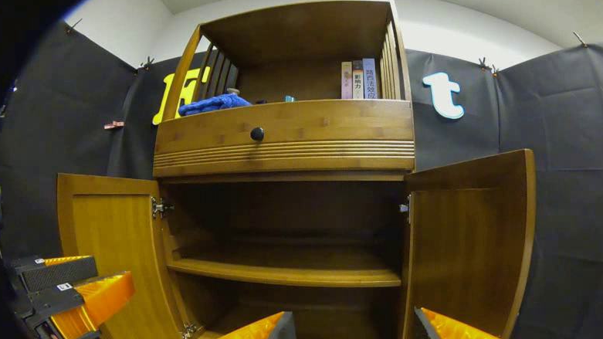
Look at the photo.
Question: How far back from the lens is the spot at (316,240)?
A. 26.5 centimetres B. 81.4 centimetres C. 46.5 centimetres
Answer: B

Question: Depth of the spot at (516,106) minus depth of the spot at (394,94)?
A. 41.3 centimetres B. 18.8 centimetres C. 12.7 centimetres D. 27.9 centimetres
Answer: D

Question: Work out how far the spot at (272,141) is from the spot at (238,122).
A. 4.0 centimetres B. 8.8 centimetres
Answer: B

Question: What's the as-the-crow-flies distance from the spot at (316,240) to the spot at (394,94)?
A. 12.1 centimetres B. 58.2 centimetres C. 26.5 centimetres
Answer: B

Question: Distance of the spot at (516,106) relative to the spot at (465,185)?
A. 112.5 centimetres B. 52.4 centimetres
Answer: A

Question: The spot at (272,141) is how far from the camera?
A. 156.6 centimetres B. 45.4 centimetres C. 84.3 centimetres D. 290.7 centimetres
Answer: B

